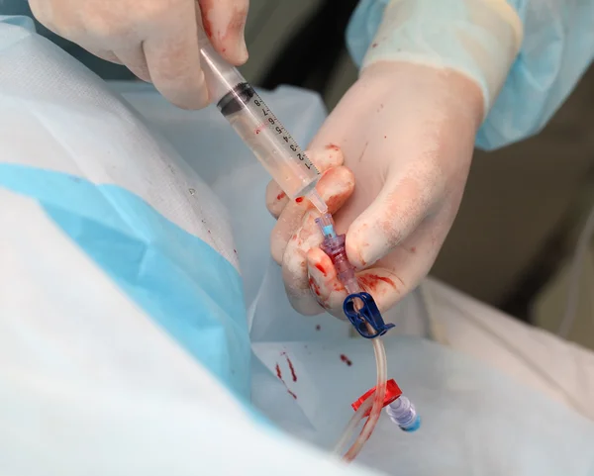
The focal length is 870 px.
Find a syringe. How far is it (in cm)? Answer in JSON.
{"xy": [259, 128], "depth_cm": 45.4}
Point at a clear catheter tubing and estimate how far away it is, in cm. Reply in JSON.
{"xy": [379, 349], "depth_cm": 42.6}
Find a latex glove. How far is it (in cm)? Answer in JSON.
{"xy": [389, 189], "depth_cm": 43.9}
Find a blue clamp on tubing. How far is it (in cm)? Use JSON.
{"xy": [365, 316], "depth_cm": 41.9}
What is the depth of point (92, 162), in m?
0.389
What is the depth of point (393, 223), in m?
0.427
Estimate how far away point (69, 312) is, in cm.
34.4
